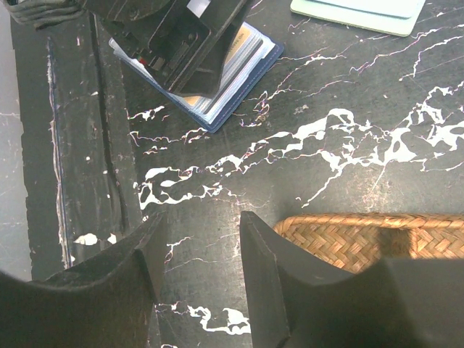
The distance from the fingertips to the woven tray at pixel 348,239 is 6 in.
